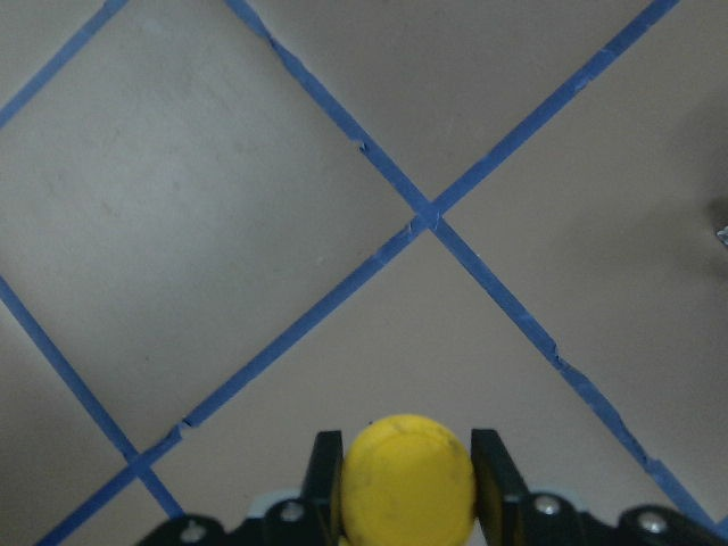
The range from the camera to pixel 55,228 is 346 mm.
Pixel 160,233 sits 336 mm from the camera.
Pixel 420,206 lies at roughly 314 mm from the camera.
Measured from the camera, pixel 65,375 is 344 mm away.
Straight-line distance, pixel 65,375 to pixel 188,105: 193 mm.
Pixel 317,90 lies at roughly 323 mm from the camera.
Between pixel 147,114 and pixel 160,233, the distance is 77 mm.
